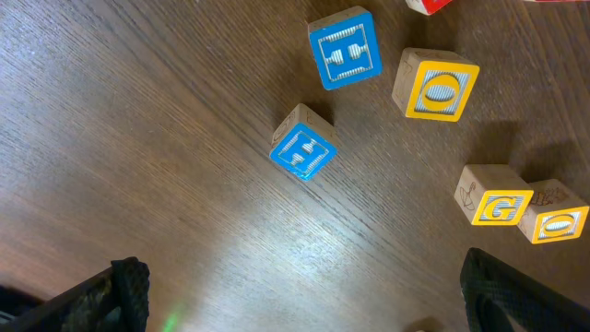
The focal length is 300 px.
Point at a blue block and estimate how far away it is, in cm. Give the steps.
Pixel: (304, 151)
Endpoints: (283, 138), (322, 166)
Span in pixels = √((322 − 283)² + (166 − 138)²) = 48 px
True span ≈ 2.9 cm
Distance = focal length × true span ÷ span in pixels = 300 × 2.9 ÷ 48 = 18.1 cm
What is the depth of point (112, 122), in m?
0.20
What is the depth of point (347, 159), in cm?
21.3
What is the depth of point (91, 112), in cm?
20.0
